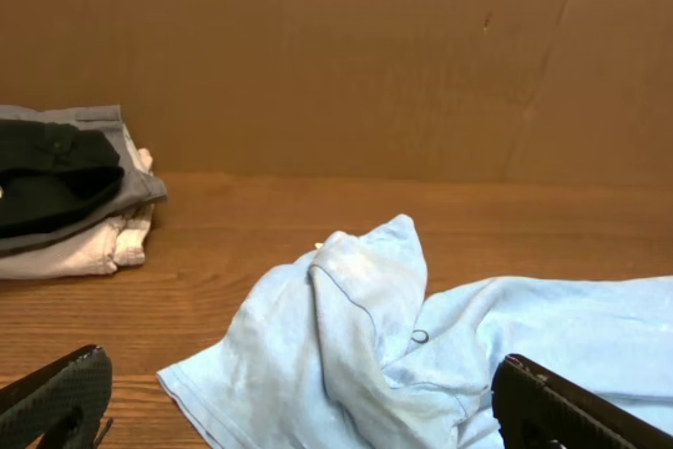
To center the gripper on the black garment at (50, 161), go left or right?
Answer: left
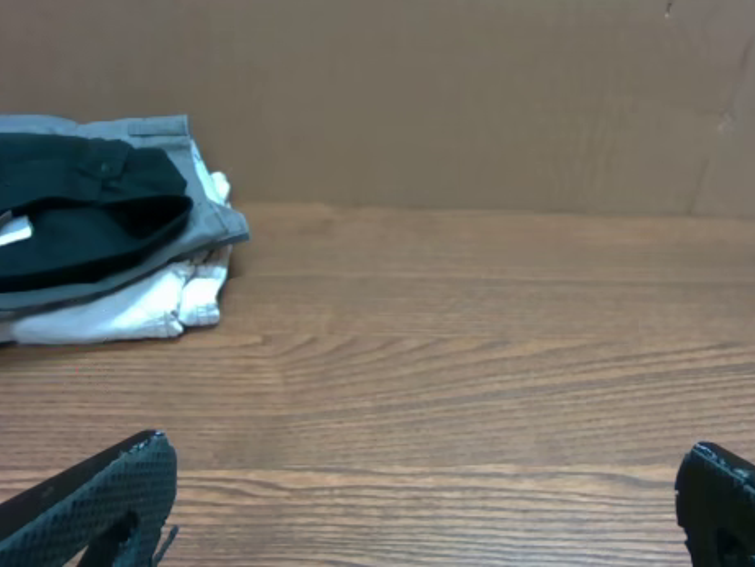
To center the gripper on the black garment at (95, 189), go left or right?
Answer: left
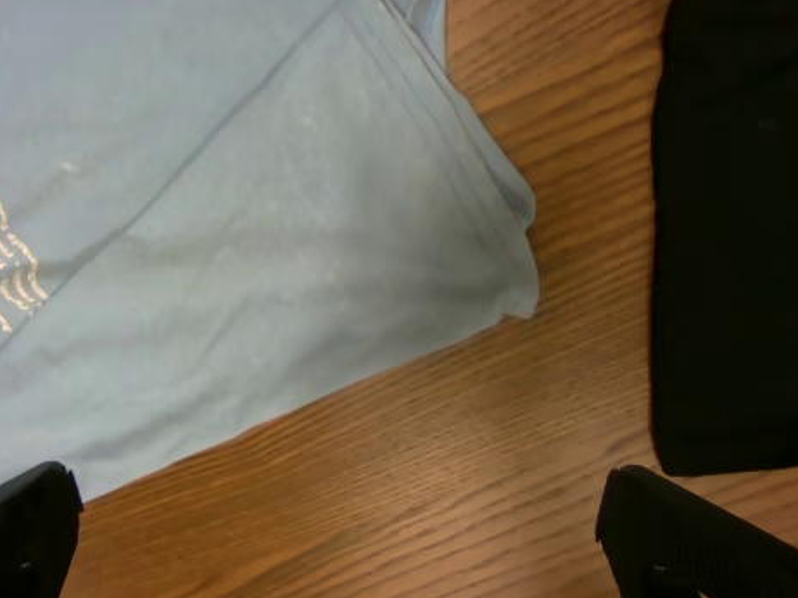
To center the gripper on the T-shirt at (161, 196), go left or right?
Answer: left
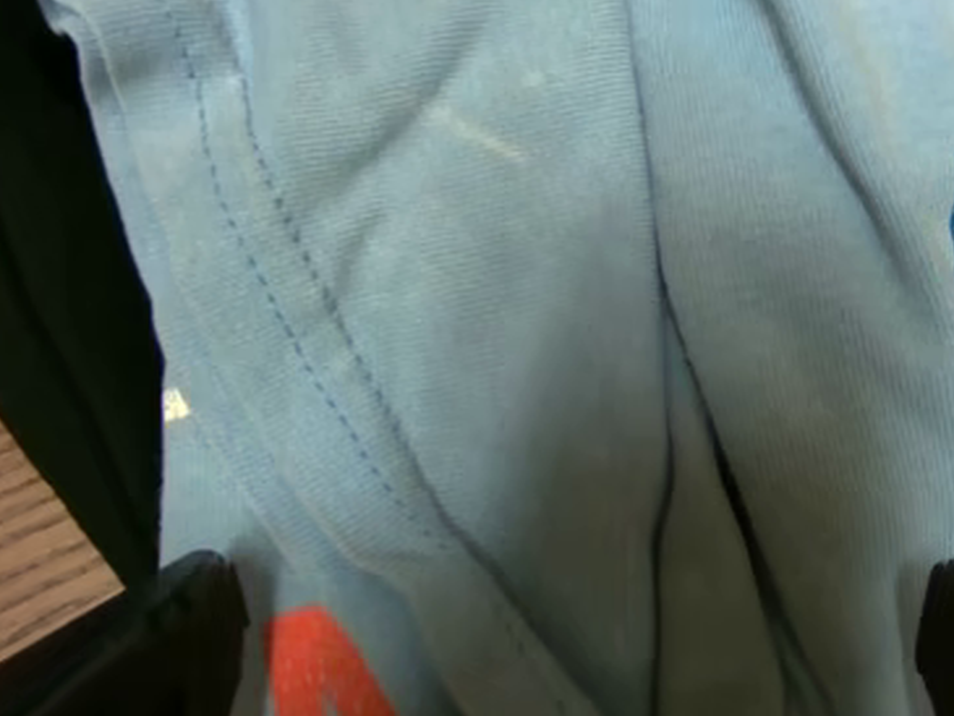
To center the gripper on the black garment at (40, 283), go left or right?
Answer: left
